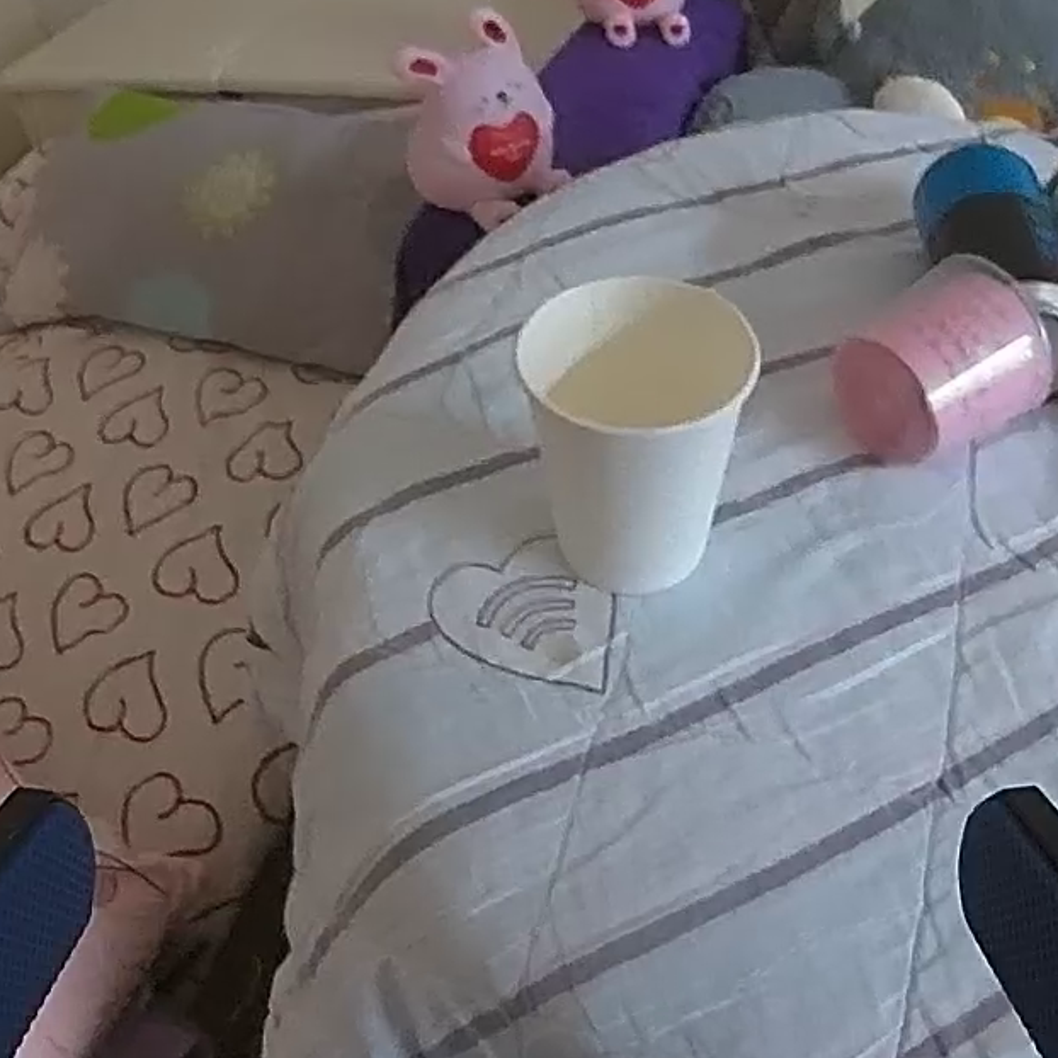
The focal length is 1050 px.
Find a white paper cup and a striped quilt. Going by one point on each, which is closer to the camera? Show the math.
White paper cup: at (642, 369), depth ~ 34.0 cm
Striped quilt: at (623, 915), depth ~ 28.1 cm
Comparison: 28.1 < 34.0
Closer: striped quilt
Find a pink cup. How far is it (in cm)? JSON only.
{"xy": [953, 363], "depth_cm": 35.4}
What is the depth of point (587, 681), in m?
0.333
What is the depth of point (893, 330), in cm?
36.2
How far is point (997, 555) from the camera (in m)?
0.354
